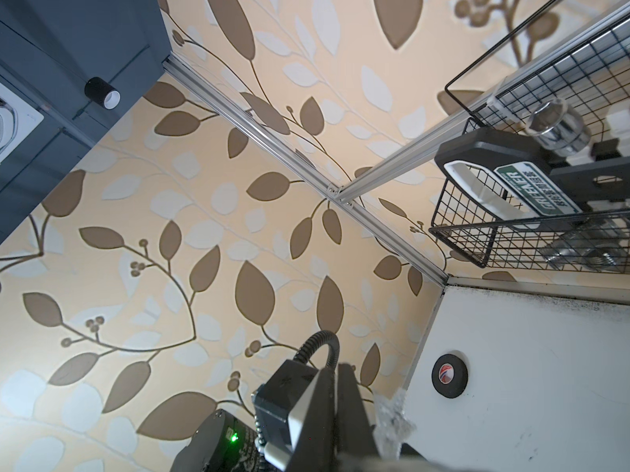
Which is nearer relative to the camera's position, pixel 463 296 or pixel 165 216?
pixel 165 216

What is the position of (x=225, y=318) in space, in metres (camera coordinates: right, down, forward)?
(-0.216, 0.187, 0.665)

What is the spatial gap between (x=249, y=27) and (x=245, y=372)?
0.678 meters

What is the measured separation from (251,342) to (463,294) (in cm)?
58.1

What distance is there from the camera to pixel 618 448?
343 millimetres

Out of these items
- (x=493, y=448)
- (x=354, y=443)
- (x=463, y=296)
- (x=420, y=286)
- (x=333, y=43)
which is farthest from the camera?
(x=420, y=286)

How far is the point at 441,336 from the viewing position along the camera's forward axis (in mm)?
712

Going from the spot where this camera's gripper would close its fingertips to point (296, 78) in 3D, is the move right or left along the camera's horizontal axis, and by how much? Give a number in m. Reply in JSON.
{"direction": "left", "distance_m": 0.038}

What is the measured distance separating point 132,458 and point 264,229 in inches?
21.24

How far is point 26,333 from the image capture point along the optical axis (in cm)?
57.2

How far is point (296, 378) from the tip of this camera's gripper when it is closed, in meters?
0.069

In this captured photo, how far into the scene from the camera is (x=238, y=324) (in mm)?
672

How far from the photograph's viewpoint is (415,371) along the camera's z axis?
0.727 metres

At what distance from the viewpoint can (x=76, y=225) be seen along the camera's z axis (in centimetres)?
60.6

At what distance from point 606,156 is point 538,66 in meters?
0.153

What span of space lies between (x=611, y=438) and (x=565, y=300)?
21.3 cm

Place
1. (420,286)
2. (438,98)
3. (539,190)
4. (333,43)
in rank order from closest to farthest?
(539,190)
(438,98)
(333,43)
(420,286)

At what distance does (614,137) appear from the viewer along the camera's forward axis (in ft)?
0.438

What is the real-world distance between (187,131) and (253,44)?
1.011 feet

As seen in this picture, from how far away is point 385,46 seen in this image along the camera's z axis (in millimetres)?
325

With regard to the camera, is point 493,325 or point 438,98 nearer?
point 438,98

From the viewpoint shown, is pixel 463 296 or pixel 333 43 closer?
pixel 333 43

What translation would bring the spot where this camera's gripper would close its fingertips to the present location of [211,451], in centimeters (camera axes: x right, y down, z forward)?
(-7.9, 9.5, 10.0)

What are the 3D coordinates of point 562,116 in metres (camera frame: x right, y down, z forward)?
(0.139, -0.063, 0.139)

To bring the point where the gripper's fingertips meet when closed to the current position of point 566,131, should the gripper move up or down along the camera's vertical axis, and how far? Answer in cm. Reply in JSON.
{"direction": "up", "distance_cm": 10.5}

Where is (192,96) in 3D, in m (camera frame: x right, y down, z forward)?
(-0.309, -0.331, 0.685)

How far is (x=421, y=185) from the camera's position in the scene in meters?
0.512
